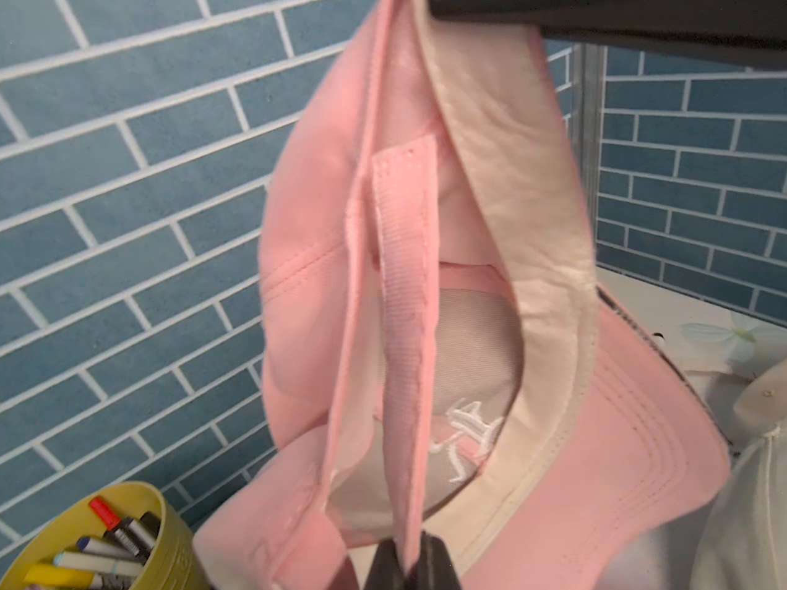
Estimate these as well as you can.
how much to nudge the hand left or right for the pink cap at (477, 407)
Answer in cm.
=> Roughly 2.5 cm to the right for the pink cap at (477, 407).
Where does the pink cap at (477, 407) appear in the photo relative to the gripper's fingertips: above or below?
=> The pink cap at (477, 407) appears above the gripper's fingertips in the photo.
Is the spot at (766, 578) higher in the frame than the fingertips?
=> No.
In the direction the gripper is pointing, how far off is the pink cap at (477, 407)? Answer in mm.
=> 58 mm from the fingertips.
